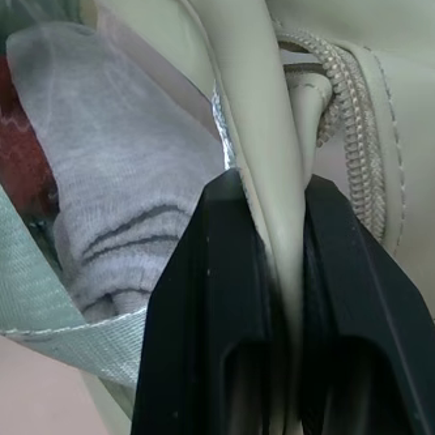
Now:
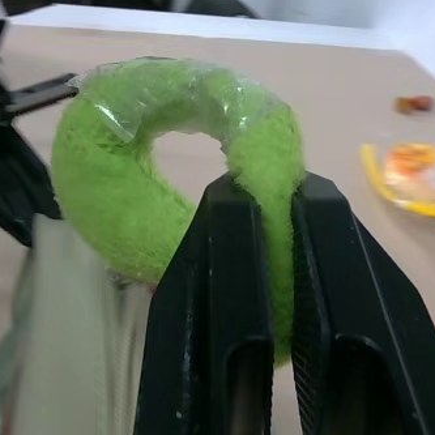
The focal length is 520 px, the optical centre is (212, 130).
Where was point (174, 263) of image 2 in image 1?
on the gripper
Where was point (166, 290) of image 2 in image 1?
on the gripper
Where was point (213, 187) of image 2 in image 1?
on the gripper
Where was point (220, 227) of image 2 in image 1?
on the gripper
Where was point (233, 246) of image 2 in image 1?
on the gripper
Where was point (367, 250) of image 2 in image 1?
on the gripper
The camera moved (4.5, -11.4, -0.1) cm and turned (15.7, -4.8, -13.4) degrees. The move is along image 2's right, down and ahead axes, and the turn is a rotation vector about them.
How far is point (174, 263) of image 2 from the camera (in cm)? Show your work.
Same point in image 1: it moves with the camera, so can't triangulate
Estimated depth ≈ 7.2 cm
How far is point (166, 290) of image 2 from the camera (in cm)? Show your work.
Same point in image 1: it moves with the camera, so can't triangulate
Estimated depth ≈ 6.8 cm
